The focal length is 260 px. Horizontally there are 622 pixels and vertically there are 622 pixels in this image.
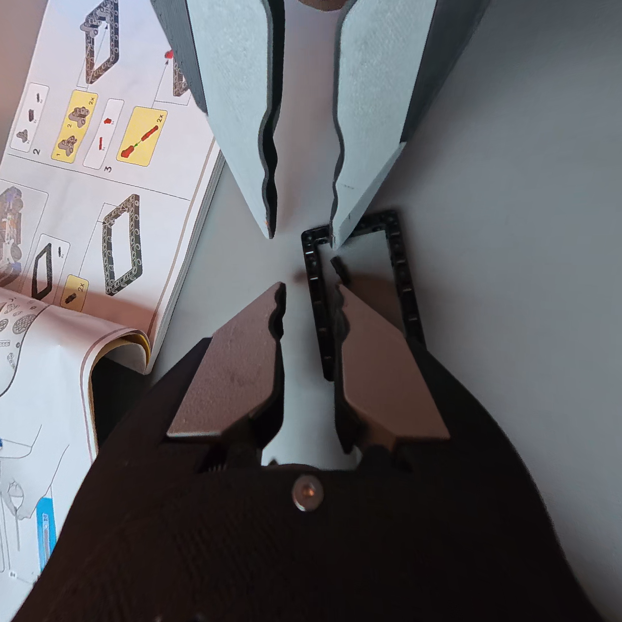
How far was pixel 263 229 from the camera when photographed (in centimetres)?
14.5

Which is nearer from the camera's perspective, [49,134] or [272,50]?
[272,50]

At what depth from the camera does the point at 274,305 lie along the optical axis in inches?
4.38

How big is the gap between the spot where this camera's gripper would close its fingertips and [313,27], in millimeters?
170

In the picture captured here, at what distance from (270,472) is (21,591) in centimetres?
27.0

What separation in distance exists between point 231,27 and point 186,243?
11.7 cm

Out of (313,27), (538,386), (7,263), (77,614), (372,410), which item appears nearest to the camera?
(77,614)

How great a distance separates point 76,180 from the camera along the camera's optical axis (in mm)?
195

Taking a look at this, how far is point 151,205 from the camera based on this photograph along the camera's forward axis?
181 millimetres

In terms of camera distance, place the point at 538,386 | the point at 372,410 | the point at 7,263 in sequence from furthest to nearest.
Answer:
the point at 7,263, the point at 538,386, the point at 372,410

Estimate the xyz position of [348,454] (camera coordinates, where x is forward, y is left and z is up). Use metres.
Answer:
(0.146, -0.021, -0.080)

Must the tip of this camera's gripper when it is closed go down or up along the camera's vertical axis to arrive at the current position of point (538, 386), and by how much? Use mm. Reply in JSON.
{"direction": "down", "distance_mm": 53}

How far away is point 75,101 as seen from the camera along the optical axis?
20.2 cm

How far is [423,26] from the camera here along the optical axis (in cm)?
7.2

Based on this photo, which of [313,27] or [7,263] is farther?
[7,263]

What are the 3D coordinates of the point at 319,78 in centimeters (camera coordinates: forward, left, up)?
(16.6, -0.6, 14.8)

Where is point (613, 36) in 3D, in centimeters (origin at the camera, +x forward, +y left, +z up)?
(13.5, -15.6, 14.2)

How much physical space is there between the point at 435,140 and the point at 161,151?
0.180 m

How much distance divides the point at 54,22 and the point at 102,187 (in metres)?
0.155

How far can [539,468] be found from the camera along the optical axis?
127mm

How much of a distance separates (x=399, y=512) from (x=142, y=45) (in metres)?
0.309

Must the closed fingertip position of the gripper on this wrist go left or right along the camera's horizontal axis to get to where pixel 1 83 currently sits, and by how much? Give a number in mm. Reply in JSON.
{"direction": "left", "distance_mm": 268}

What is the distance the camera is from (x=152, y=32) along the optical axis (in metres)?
0.192

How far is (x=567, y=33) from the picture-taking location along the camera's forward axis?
0.139 meters

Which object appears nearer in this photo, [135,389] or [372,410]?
[372,410]

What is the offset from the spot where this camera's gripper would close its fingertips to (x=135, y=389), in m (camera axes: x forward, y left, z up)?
(0.023, 0.118, -0.068)

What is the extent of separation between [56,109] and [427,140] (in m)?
0.280
